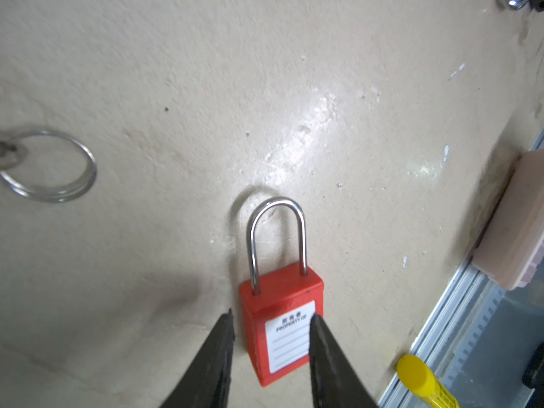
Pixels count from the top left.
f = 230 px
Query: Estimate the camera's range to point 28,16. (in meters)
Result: 0.063 m.
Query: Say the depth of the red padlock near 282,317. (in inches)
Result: 4.3 in.
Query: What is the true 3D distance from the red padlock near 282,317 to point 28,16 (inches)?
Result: 5.2 in.
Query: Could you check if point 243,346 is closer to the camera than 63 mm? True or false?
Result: False.
